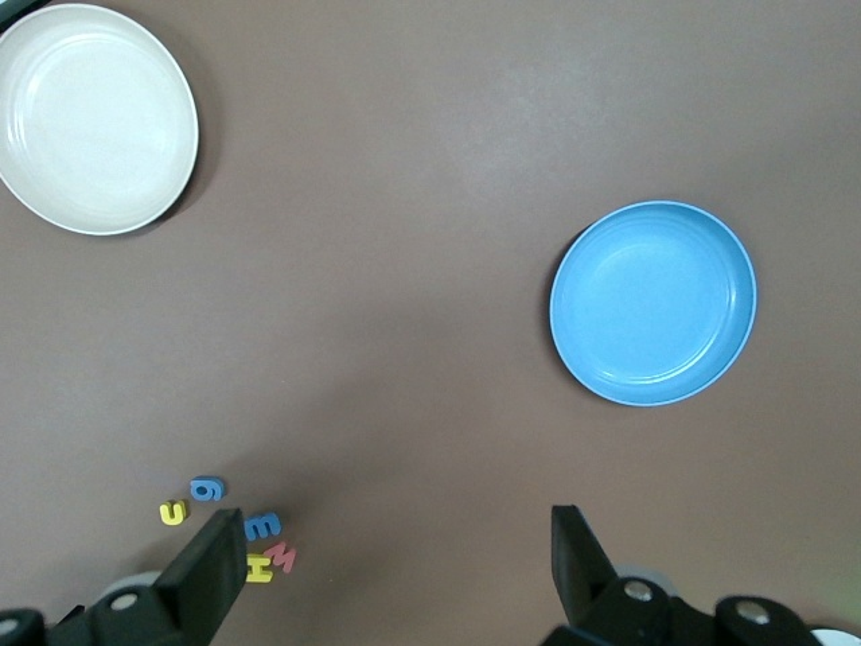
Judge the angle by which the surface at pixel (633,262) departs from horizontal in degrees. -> 1°
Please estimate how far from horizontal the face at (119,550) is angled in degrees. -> 0°
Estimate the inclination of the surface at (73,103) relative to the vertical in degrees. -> 88°
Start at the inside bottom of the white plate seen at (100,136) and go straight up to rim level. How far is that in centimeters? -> 1.3 centimeters
